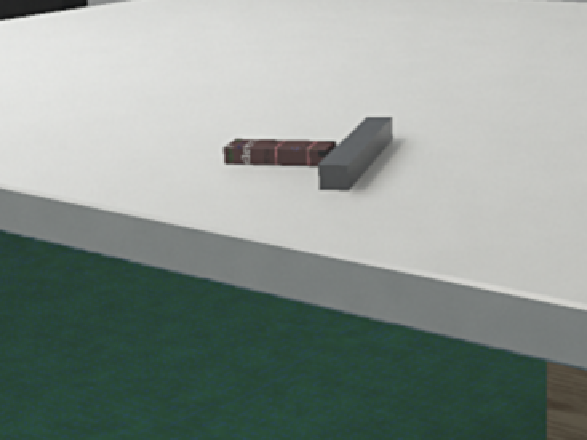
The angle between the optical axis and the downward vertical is 74 degrees.
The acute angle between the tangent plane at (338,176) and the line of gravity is 0 degrees.
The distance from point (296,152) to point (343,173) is 0.066 metres.
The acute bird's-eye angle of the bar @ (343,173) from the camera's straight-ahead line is 16 degrees.
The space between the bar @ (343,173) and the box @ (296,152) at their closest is 0.007 metres.
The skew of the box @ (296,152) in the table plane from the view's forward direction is 73 degrees.
